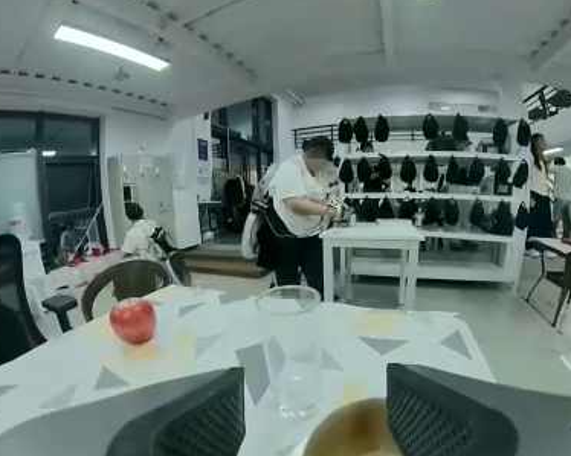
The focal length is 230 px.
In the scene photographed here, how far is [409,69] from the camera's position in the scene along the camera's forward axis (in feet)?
8.129

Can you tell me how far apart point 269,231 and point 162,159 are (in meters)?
2.832

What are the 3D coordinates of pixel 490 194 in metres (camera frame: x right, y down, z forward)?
(2.183, -0.432, 1.925)

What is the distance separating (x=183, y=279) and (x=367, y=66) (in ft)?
11.824

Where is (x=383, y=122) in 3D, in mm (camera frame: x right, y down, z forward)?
(962, -1091, 2125)

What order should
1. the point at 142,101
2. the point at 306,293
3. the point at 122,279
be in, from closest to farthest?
1. the point at 306,293
2. the point at 122,279
3. the point at 142,101

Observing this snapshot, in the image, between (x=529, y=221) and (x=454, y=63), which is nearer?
(x=529, y=221)

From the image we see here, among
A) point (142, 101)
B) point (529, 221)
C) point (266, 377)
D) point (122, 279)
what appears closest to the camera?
point (266, 377)

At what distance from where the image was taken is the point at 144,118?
3.631 metres

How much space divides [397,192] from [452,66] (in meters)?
2.013

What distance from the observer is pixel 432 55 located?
2292 mm

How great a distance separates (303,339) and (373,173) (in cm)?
237.1

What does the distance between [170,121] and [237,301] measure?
15.431 ft

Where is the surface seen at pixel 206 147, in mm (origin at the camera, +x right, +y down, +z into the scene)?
(-1774, -1829, 5081)

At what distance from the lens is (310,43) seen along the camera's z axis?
247.6cm

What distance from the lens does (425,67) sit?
239.0cm

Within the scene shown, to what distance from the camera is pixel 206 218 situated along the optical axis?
4964 millimetres

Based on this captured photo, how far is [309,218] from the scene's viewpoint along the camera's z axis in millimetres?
1654

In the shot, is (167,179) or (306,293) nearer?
(306,293)

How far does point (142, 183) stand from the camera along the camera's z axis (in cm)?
322.8

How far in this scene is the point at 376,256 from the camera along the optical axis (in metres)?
2.874

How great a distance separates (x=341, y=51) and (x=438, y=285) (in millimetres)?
3162

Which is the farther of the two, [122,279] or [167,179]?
[167,179]
